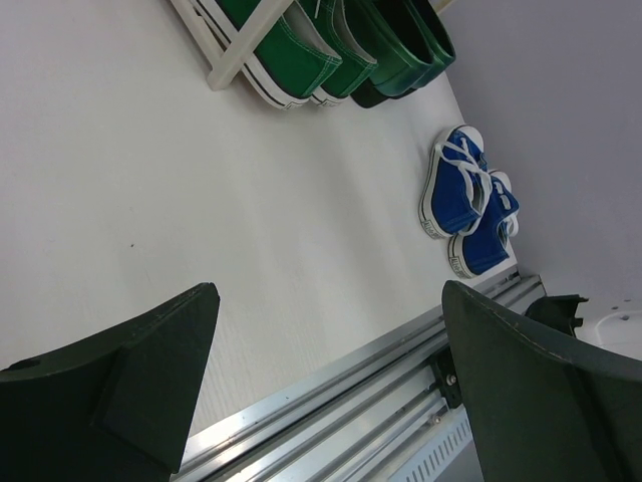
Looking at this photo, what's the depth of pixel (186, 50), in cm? 38.8 cm
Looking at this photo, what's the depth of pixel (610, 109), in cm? 63.2 cm
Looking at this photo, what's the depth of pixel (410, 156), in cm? 59.6 cm
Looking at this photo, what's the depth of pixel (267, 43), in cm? 36.6 cm
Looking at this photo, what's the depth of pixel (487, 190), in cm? 56.5 cm
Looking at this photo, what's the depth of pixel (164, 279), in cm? 31.4 cm
